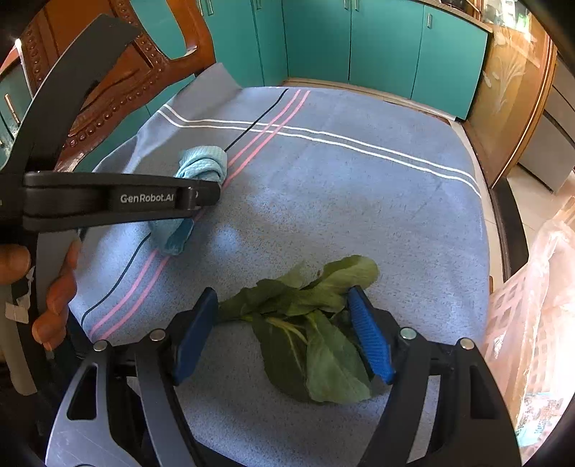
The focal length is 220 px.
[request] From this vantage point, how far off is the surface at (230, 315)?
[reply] 12 cm.
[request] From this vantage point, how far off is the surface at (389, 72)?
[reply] 99 cm.
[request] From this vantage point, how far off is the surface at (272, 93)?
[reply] 28 cm.
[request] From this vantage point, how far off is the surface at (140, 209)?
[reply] 9 cm.
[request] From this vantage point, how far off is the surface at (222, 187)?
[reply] 18 cm.
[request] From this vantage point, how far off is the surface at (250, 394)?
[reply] 10 cm.
